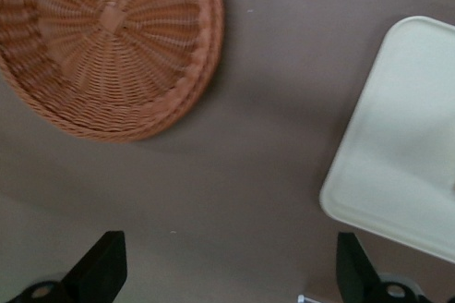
1. Is the reddish-brown wicker basket @ [101, 7] found on the right side of the jaws from the camera's view? Reply YES or NO.
NO.
2. How far should the end effector advance along its axis to be level with the tray @ [439, 75]? No need to be exact.
Approximately 10 in.
3. Determine whether the tray @ [439, 75] is positioned to the right of the gripper in the frame. Reply YES or NO.
YES.
4. What's the approach distance from the fingertips to the reddish-brown wicker basket @ [101, 7]? No need to be exact.
Approximately 12 in.
5. Vertical misalignment, gripper frame, to the reddish-brown wicker basket @ [101, 7]: how much and which way? No need to be exact.
Up 6 in.
6. Would the jaws have to travel up or down in the wrist-cam image to be aimed directly at the tray @ [439, 75]?
Up.
